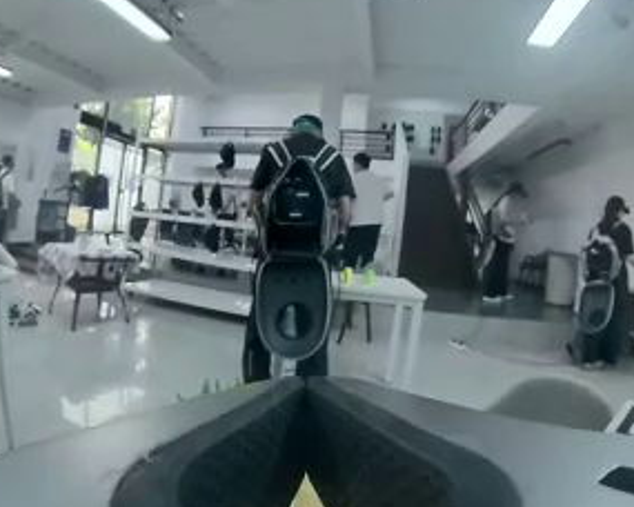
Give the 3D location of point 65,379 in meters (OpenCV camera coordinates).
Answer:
(-1.505, 0.807, 1.706)

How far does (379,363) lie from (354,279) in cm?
97.7

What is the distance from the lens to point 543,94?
3130 millimetres

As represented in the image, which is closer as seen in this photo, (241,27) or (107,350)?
(107,350)

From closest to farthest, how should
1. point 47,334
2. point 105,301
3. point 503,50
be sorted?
point 47,334, point 503,50, point 105,301

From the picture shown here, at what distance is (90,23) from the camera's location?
7.929 feet

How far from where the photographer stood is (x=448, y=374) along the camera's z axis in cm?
257.4

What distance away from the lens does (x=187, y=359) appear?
7.780 feet

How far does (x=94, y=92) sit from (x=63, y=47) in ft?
3.248

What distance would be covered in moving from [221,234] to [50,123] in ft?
12.121

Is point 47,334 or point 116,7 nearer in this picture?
point 116,7

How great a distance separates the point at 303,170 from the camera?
1433 mm

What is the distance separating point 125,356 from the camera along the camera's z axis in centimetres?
218.3

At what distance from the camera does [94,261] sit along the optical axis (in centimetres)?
244.3

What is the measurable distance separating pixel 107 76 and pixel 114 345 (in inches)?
143.19

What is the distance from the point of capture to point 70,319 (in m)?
2.520

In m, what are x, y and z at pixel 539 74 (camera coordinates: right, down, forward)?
(2.372, -1.811, 2.893)

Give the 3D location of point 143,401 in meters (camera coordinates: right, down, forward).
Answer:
(-0.976, 0.871, 1.736)

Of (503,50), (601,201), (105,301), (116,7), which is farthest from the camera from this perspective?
(601,201)

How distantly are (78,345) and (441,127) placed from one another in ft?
17.492

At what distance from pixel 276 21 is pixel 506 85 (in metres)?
2.513

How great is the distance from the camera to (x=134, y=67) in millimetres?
3467

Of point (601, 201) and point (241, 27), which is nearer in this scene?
point (241, 27)
